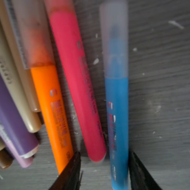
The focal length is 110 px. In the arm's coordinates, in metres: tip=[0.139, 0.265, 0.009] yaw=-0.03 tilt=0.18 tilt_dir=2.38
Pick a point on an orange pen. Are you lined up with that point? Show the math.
Orange pen: at (52, 107)
Going straight down, the gripper lands at: (108, 156)
Gap right in the image ≈ -0.036 m
Gap up in the image ≈ 0.049 m
Image right, in the arm's axes = (cos(yaw), sin(yaw)) = (cos(-0.03), sin(-0.03)) = (1.000, -0.030)
Image up, in the arm's axes = (-sin(yaw), cos(yaw)) = (0.030, 1.000)
Move = gap right × image right + gap up × image up = -0.036 × (1.000, -0.030) + 0.049 × (0.030, 1.000) = (-0.035, 0.050) m
Target = tip + move = (0.139, 0.265) + (-0.035, 0.050) = (0.104, 0.315) m
Distance to move = √((-0.035)² + 0.050²) = 0.061 m
Lined up (within 0.02 m)? 0.061 ≥ 0.02, so no
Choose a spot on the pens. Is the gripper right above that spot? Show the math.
Pens: at (75, 82)
Going straight down, the gripper lands at: (108, 156)
Gap right in the image ≈ -0.018 m
Gap up in the image ≈ 0.065 m
Image right, in the arm's axes = (cos(yaw), sin(yaw)) = (cos(-0.03), sin(-0.03)) = (1.000, -0.030)
Image up, in the arm's axes = (-sin(yaw), cos(yaw)) = (0.030, 1.000)
Move = gap right × image right + gap up × image up = -0.018 × (1.000, -0.030) + 0.065 × (0.030, 1.000) = (-0.016, 0.066) m
Target = tip + move = (0.139, 0.265) + (-0.016, 0.066) = (0.123, 0.331) m
Distance to move = √((-0.016)² + 0.066²) = 0.068 m
Lined up (within 0.02 m)? 0.068 ≥ 0.02, so no
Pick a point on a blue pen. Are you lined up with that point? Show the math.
Blue pen: at (117, 115)
Going straight down, the gripper lands at: (108, 156)
Gap right in the image ≈ 0.007 m
Gap up in the image ≈ 0.047 m
Image right, in the arm's axes = (cos(yaw), sin(yaw)) = (cos(-0.03), sin(-0.03)) = (1.000, -0.030)
Image up, in the arm's axes = (-sin(yaw), cos(yaw)) = (0.030, 1.000)
Move = gap right × image right + gap up × image up = 0.007 × (1.000, -0.030) + 0.047 × (0.030, 1.000) = (0.008, 0.047) m
Target = tip + move = (0.139, 0.265) + (0.008, 0.047) = (0.147, 0.312) m
Distance to move = √(0.008² + 0.047²) = 0.048 m
Lined up (within 0.02 m)? 0.048 ≥ 0.02, so no
